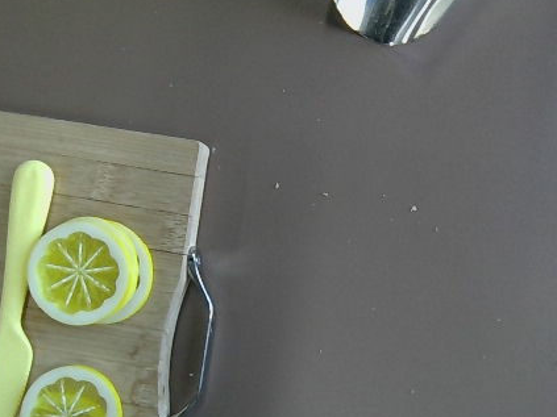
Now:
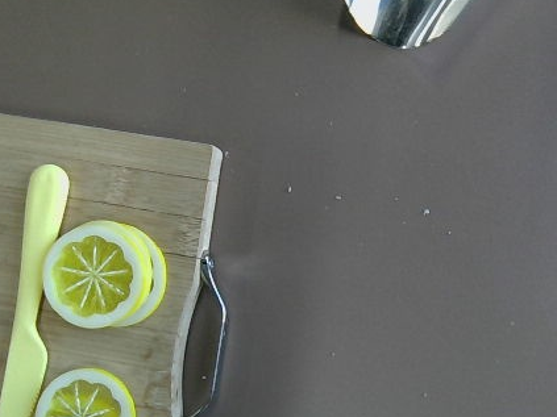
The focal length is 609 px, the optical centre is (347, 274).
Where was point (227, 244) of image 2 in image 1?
[214, 240]
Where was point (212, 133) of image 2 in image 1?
[199, 129]
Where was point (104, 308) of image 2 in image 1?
[90, 305]
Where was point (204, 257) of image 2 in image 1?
[191, 253]
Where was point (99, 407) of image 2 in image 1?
[85, 404]
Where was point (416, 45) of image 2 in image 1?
[403, 42]
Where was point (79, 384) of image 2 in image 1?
[65, 382]
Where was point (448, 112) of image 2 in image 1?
[435, 109]
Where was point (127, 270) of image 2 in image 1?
[113, 267]
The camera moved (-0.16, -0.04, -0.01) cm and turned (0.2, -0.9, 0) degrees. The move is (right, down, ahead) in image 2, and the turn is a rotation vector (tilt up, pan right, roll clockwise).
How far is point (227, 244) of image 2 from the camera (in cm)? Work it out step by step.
Match in image 1: (214, 240)
Lens distortion: small
Corrected for the turn = (214, 240) rotated by (-0.2, 0.9, 0) degrees = (224, 242)
Shift in x = 224 - 227 = -3 px, too small to triangulate
Depth ~ 36.3 cm
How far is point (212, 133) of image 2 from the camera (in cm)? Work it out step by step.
Match in image 1: (199, 129)
Lens distortion: small
Corrected for the turn = (199, 129) rotated by (-0.2, 0.9, 0) degrees = (209, 132)
Shift in x = 209 - 212 = -3 px, too small to triangulate
Depth ~ 36.3 cm
